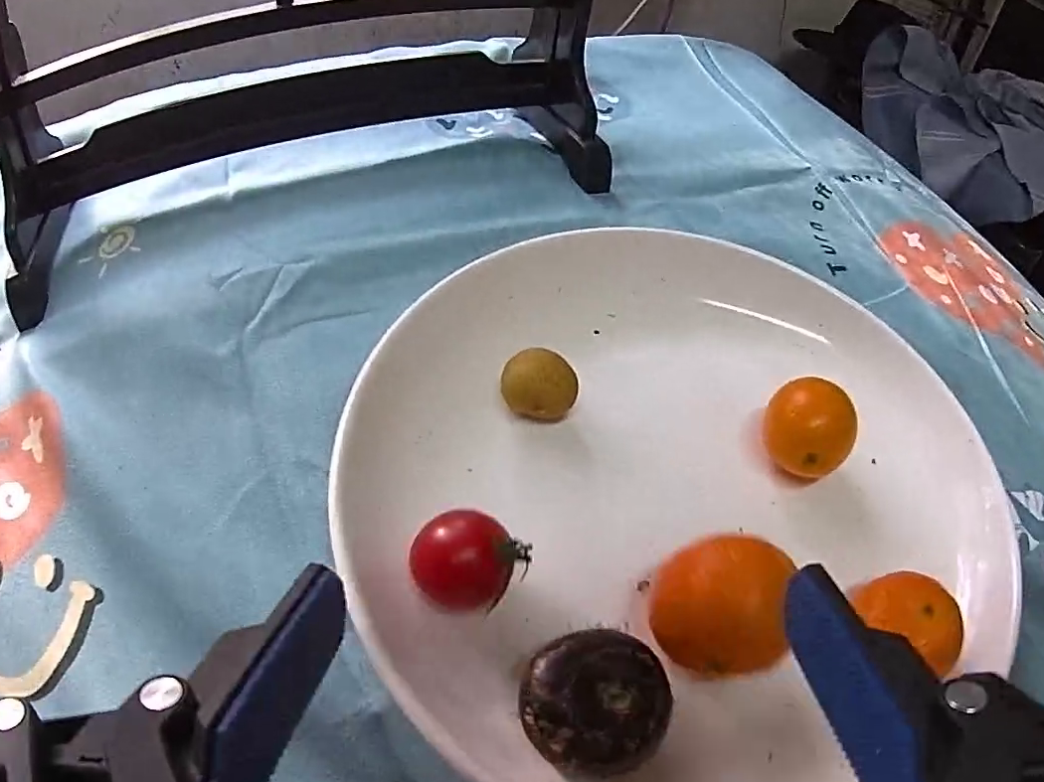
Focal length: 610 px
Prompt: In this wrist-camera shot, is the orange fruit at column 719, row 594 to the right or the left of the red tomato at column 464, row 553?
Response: right

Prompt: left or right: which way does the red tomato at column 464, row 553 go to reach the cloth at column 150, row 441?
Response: left

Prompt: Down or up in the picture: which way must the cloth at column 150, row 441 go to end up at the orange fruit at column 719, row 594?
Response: down

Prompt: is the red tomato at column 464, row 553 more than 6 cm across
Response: no

